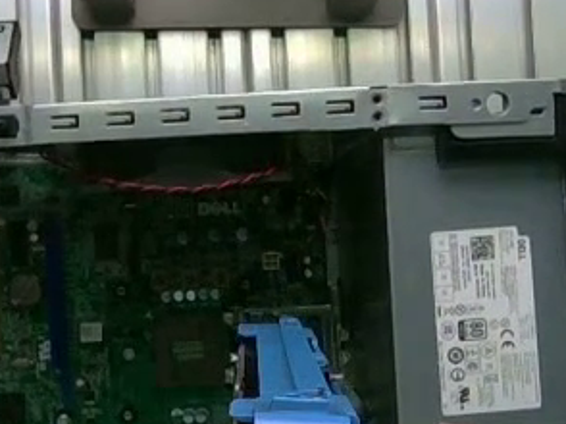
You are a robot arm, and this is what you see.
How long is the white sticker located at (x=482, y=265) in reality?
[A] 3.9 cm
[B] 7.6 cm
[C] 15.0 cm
B

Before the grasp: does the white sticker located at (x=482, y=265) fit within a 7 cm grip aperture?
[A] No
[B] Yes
B

